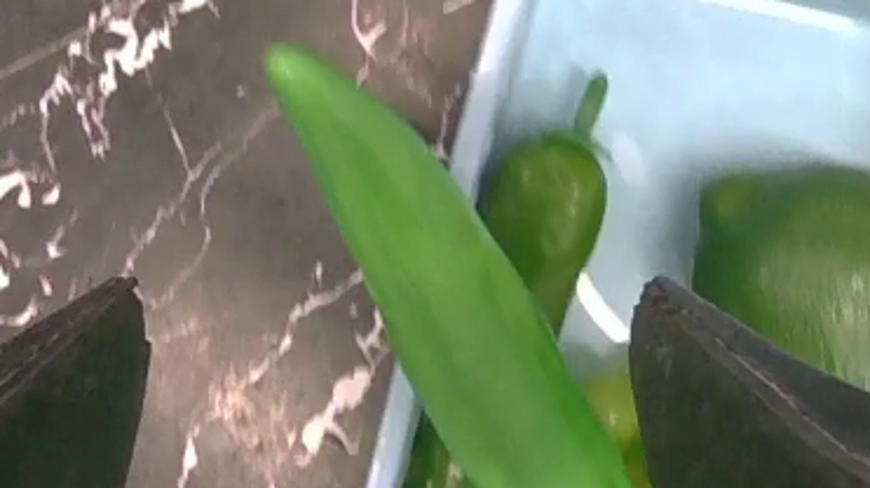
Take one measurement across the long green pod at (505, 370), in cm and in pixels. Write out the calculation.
Actual size ≈ 2.8 cm
Opposite edges: (427, 412), (554, 345)
Apparent size = √((554 - 427)² + (412 - 345)²) = 144 px
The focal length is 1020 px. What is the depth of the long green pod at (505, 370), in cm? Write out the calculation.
Depth = focal length × actual size / apparent size = 1020 × 2.8 / 144 = 19.8 cm
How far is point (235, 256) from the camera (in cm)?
29.6
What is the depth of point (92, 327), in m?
0.122
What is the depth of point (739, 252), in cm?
24.4
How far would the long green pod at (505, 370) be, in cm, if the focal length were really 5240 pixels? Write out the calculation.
Depth = focal length × actual size / apparent size = 5240 × 2.8 / 144 = 101.9 cm
